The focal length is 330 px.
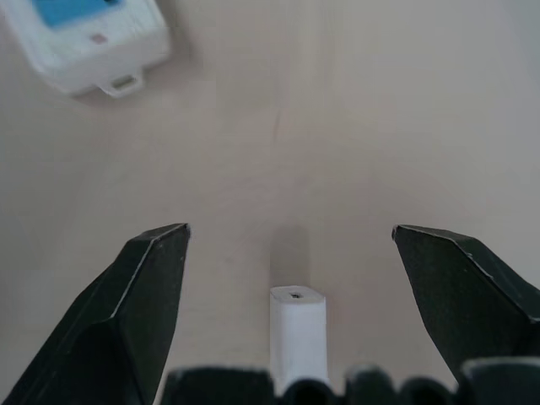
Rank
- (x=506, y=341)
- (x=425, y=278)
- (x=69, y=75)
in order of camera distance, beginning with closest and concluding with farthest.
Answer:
(x=506, y=341), (x=425, y=278), (x=69, y=75)

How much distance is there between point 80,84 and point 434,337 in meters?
0.167

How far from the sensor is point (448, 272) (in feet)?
0.248

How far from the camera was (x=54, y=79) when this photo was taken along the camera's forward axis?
0.454 feet

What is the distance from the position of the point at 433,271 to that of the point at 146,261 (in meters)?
0.068

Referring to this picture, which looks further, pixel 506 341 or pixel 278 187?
pixel 278 187

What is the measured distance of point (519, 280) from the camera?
64mm

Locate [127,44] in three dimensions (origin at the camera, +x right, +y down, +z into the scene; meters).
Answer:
(-0.059, -0.067, 0.140)

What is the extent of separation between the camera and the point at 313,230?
195 millimetres

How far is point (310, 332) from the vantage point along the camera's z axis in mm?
161

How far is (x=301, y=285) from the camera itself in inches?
7.52

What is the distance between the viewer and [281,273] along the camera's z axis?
0.189 meters

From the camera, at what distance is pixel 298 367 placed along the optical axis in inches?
6.27

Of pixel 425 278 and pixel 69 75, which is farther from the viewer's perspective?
pixel 69 75

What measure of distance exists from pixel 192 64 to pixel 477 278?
6.49 inches

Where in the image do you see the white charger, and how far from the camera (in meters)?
(297, 332), 0.157 meters

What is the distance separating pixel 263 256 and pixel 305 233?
0.028m

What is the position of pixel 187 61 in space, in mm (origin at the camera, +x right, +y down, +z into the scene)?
(-42, -75, 177)
